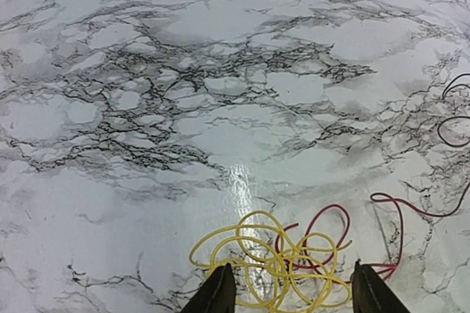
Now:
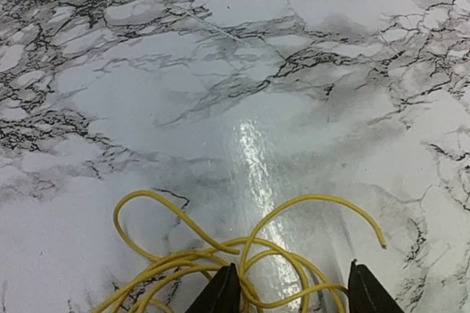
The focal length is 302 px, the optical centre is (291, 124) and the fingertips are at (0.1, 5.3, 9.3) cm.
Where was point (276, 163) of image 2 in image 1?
[321, 187]
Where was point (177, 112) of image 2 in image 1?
[265, 155]
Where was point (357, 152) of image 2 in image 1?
[363, 183]
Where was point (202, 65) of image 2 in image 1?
[277, 128]
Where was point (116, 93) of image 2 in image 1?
[224, 139]
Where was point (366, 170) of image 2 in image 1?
[368, 193]
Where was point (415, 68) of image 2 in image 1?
[397, 137]
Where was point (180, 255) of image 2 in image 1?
[271, 233]
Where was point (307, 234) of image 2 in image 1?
[336, 224]
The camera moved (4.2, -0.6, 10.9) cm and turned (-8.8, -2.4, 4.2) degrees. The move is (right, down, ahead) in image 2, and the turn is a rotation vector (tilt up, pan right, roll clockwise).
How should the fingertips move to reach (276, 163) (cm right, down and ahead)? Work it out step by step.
Same point in image 1: (321, 187)
Lens distortion: small
Without the rotation = (321, 187) rotated by (8.8, 2.4, -4.2) degrees = (336, 137)
Disparity in x = 336 − 276 = 60 px
Pixels from centre = 336 − 291 = 45 px
Depth = (focal length × move right − pixels from centre × move ahead) / disparity = (302 × 4.2 − 45 × 10.9) / 60 = (1268.4 − 490.5) / 60 = 777.9 / 60 = 13.0 cm
Right of the camera = (x − centre x) × depth / focal length = (276 − 291) × 13.0 / 302 = -0.6 cm
Down from the camera = (y − centre y) × depth / focal length = (163 − 124) × 13.0 / 302 = 1.7 cm
Offset = (right, down, depth) − fingertips = (-0.6, 1.7, 13.0) − (0.1, 5.3, 9.3) = (-0.7, -3.6, 3.7) cm
Is that point where the fingertips would close? no
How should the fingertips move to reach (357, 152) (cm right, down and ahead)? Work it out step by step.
Same point in image 1: (363, 183)
Lens distortion: too large to triangulate
Depth by eye ≈ 13.3 cm
Right of the camera = (x − centre x) × depth / focal length = (357 − 291) × 13.3 / 302 = 2.9 cm
Down from the camera = (y − centre y) × depth / focal length = (152 − 124) × 13.3 / 302 = 1.2 cm
Offset = (right, down, depth) − fingertips = (2.9, 1.2, 13.3) − (0.1, 5.3, 9.3) = (2.8, -4.1, 4.0) cm
Is that point where the fingertips would close? no
